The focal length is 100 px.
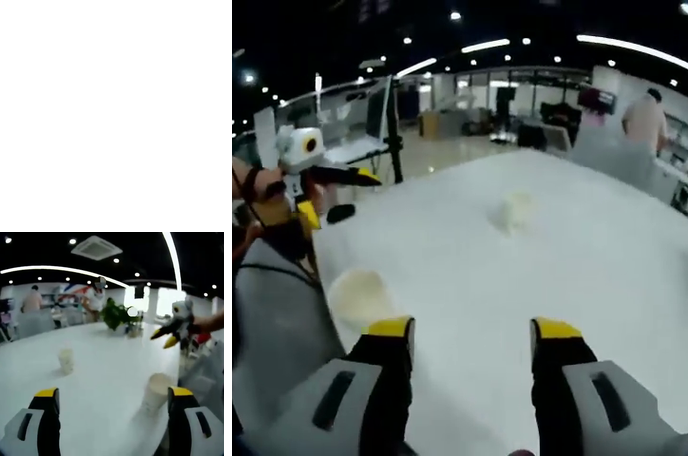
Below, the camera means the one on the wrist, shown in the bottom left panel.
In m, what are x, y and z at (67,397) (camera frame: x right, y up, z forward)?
(-0.137, -0.162, 0.252)

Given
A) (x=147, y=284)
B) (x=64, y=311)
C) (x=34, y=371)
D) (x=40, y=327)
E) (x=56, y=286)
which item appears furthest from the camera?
(x=147, y=284)

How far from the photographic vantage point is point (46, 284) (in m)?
3.43

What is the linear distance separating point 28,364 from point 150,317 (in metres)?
5.41

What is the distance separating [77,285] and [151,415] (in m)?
6.12

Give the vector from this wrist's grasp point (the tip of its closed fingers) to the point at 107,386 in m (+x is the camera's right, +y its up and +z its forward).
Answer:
(-0.011, -0.091, 0.192)

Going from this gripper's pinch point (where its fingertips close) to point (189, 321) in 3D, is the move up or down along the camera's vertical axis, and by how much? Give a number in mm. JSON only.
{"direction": "up", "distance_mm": 130}

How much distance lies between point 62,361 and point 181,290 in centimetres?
564.6

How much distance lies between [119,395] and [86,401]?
103 mm

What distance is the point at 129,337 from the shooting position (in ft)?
2.84

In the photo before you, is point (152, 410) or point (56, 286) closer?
point (152, 410)

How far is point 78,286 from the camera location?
4.78 metres

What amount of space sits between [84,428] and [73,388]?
0.14m

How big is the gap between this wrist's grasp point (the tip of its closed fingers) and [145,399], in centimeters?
13.7

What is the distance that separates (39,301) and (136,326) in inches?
90.52

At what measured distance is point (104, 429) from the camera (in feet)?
0.56

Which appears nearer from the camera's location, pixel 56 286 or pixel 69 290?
pixel 56 286

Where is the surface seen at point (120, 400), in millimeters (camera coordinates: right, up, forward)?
(26, -169, 261)

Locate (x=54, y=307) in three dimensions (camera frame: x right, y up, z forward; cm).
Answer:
(-278.2, 177.3, 399.8)

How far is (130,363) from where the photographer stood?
18.23 inches

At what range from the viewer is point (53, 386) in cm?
27.9

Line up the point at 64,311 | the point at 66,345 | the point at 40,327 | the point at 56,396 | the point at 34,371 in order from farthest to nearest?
the point at 64,311 → the point at 40,327 → the point at 66,345 → the point at 34,371 → the point at 56,396

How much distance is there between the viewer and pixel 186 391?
7.5 cm

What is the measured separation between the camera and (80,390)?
286mm

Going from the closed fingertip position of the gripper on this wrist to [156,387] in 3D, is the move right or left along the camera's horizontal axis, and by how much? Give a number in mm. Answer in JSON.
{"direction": "right", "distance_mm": 100}

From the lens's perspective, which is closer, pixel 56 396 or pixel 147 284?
pixel 56 396

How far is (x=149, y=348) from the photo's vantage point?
653 mm
